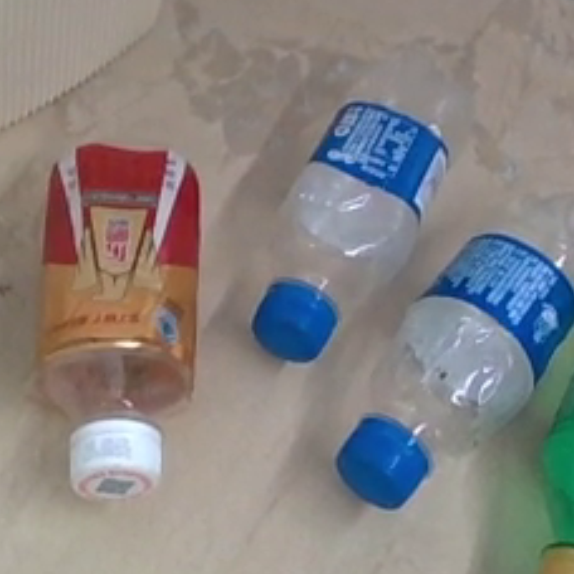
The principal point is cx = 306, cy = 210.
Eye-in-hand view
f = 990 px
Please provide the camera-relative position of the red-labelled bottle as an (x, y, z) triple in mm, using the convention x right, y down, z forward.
[-66, 25, 342]
